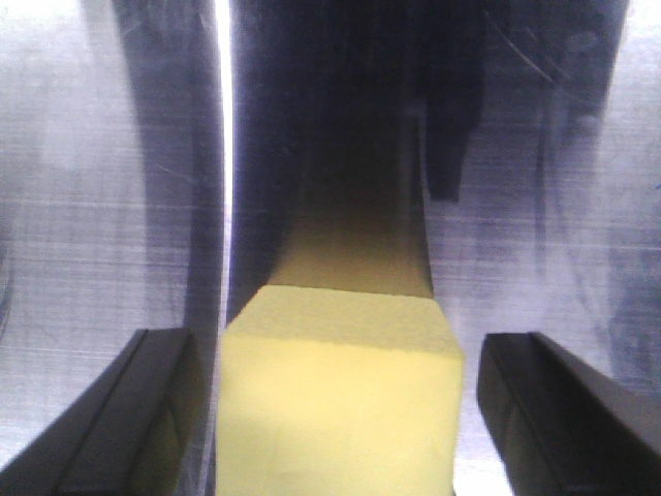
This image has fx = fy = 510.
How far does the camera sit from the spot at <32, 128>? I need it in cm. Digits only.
18.3
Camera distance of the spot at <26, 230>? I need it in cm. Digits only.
18.9
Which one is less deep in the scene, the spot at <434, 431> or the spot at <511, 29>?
spot at <434, 431>
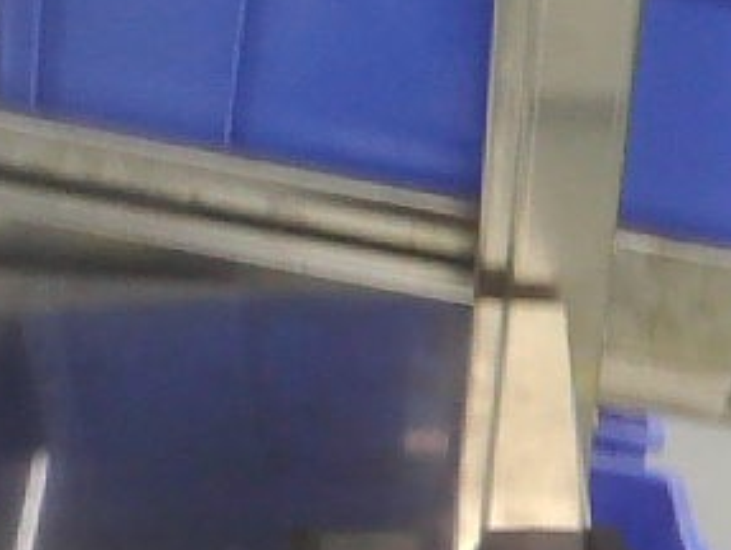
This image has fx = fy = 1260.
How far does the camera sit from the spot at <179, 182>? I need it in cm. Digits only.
64.4
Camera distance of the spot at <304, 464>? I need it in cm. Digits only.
45.3
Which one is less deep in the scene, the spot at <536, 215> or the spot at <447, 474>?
spot at <447, 474>
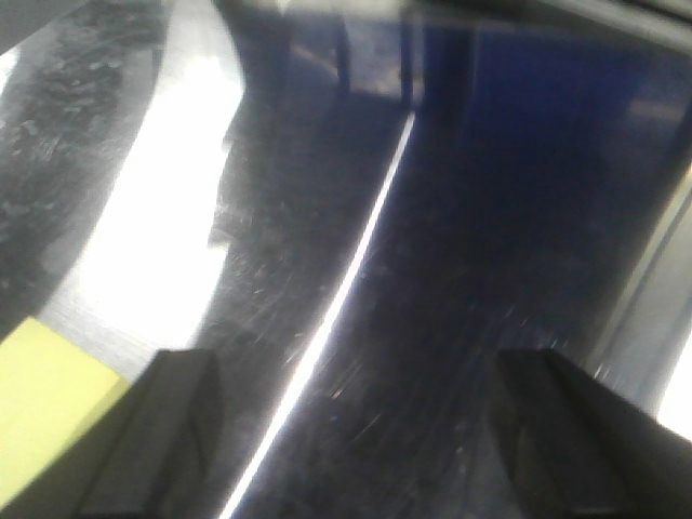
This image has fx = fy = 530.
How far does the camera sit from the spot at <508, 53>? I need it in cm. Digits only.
43.3
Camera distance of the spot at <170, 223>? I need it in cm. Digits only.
32.8
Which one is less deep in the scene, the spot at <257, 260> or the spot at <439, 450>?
spot at <439, 450>
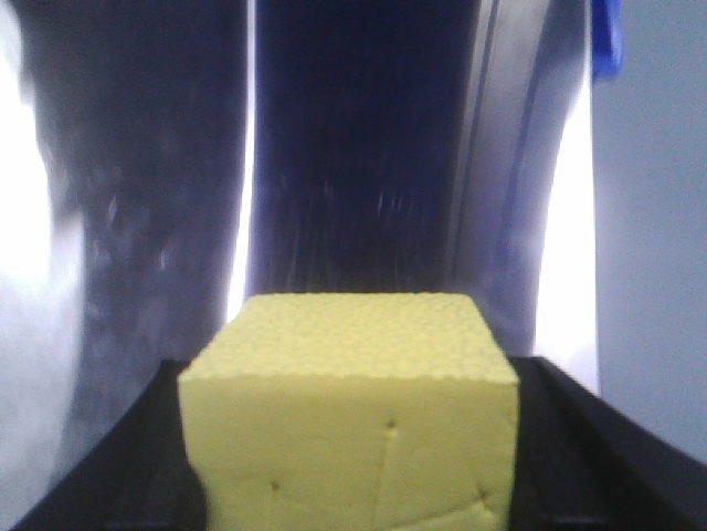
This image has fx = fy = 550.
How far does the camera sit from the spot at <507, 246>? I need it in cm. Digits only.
22.0
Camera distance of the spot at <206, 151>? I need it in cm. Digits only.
25.6
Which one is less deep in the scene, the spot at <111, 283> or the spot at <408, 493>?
spot at <408, 493>
